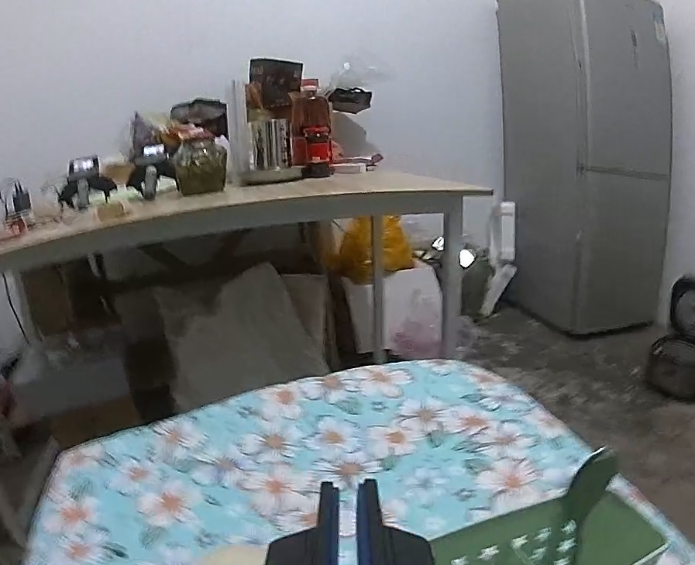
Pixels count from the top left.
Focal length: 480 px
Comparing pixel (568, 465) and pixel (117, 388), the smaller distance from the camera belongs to pixel (568, 465).
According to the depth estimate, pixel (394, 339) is 168 cm from the camera.
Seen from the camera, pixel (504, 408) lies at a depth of 53 cm.
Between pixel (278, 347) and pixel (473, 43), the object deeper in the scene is pixel (473, 43).
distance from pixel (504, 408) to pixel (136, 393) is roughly 85 cm
